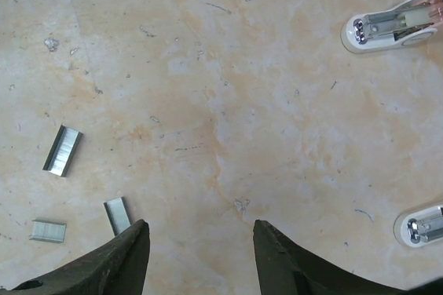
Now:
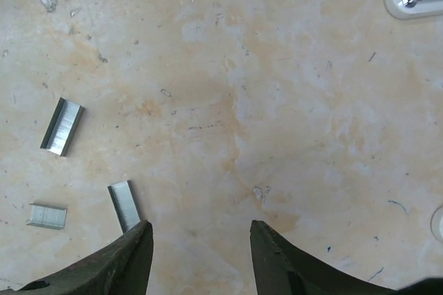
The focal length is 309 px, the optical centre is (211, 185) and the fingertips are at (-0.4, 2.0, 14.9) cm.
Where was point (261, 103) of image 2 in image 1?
[239, 127]
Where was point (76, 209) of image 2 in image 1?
[75, 224]
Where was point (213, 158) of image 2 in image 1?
[197, 175]
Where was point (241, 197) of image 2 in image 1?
[224, 210]
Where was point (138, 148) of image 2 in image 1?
[131, 168]
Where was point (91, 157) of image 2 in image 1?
[88, 177]
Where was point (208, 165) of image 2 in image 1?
[193, 182]
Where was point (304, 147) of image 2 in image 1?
[278, 164]
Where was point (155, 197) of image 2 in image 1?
[146, 212]
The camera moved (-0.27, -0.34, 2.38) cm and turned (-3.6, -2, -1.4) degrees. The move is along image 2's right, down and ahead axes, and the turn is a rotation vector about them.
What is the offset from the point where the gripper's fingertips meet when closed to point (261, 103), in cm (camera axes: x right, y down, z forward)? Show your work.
In image 1: (239, 127)
Lens distortion: small
Without the rotation = (239, 127) rotated by (3.6, 2, 1.4) degrees = (252, 107)
Disparity in x = 252 − 261 = -9 px, too small to triangulate
Estimated depth ≈ 19.8 cm
Right of the camera = (x − centre x) × depth / focal length = (261 − 211) × 19.8 / 309 = 3.2 cm
Down from the camera = (y − centre y) × depth / focal length = (103 − 185) × 19.8 / 309 = -5.3 cm
Offset = (right, down, depth) − fingertips = (3.2, -5.3, 19.8) − (-0.4, 2.0, 14.9) = (3.6, -7.3, 4.9) cm
Would the fingertips close on that exact spot? no
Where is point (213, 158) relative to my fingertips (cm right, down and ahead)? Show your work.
In image 1: (197, 175)
Lens distortion: small
Without the rotation = (197, 175) rotated by (3.6, 2, 1.4) degrees = (208, 155)
Disparity in x = 208 − 213 = -5 px, too small to triangulate
Estimated depth ≈ 19.7 cm
Right of the camera = (x − centre x) × depth / focal length = (213 − 211) × 19.7 / 309 = 0.1 cm
Down from the camera = (y − centre y) × depth / focal length = (158 − 185) × 19.7 / 309 = -1.7 cm
Offset = (right, down, depth) − fingertips = (0.1, -1.7, 19.7) − (-0.4, 2.0, 14.9) = (0.5, -3.7, 4.8) cm
Would the fingertips close on that exact spot? no
